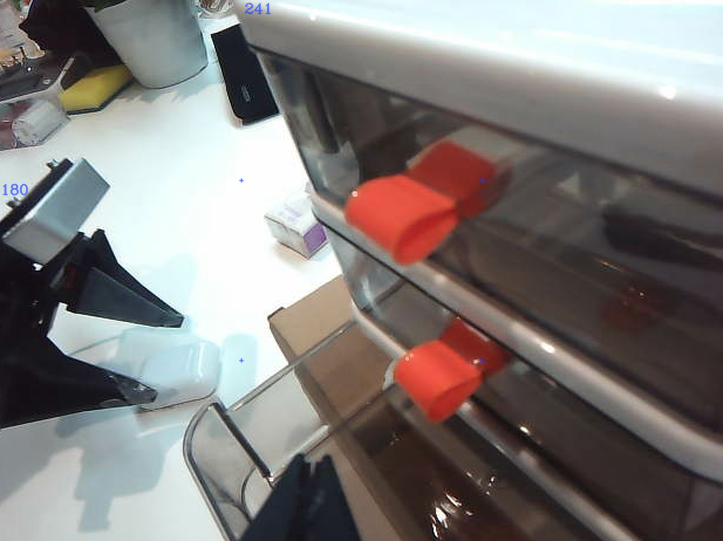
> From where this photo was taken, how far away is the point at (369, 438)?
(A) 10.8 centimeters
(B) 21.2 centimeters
(B)
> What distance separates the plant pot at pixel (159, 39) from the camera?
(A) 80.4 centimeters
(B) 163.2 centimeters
(A)
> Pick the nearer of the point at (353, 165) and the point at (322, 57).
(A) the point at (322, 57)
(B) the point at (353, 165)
(A)
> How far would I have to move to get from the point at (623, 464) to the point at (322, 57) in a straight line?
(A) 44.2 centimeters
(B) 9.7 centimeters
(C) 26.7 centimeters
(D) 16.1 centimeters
(B)
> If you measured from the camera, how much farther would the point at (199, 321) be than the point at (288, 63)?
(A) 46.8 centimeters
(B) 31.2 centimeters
(B)
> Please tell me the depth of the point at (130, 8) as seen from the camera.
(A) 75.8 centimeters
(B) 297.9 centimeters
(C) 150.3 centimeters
(A)
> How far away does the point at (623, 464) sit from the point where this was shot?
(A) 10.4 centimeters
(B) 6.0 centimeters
(A)
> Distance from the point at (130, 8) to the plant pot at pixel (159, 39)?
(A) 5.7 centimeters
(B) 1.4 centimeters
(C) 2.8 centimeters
(A)
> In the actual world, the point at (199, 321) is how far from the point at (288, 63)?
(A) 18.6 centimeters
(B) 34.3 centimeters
(B)
